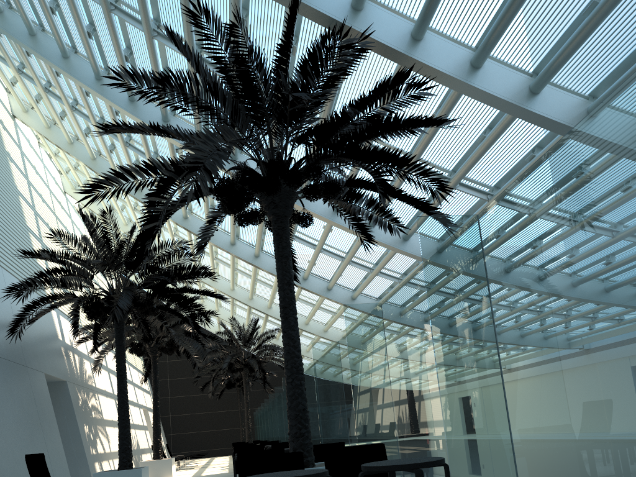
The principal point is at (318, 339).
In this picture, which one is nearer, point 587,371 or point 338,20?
point 587,371

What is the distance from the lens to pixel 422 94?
7266mm

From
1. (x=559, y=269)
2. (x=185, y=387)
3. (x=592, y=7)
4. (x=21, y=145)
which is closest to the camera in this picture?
(x=559, y=269)

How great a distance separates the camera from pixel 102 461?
17.2 metres

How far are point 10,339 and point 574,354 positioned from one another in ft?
40.4

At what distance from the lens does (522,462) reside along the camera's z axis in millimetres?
3879

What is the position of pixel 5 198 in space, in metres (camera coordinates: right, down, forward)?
(-8.73, -3.94, 15.15)

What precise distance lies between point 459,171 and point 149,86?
6059 millimetres

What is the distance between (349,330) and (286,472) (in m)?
2.87

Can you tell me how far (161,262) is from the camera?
1232 cm

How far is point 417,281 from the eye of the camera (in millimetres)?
5709

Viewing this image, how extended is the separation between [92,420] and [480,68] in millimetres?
15096

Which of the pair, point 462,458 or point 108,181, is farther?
point 108,181

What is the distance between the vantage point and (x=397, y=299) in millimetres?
6375

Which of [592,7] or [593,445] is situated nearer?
[593,445]

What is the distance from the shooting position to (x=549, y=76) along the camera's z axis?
7.62m

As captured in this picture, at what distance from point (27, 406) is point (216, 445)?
2487 centimetres

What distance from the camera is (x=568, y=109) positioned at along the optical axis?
26.4 ft

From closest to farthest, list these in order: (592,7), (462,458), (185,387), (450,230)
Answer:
1. (462,458)
2. (450,230)
3. (592,7)
4. (185,387)

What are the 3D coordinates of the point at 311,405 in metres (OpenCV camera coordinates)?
(-0.15, 1.52, 12.37)

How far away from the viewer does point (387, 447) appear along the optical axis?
6.72m

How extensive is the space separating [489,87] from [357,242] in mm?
7379

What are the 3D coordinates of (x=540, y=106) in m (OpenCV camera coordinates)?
(3.27, -3.43, 7.99)
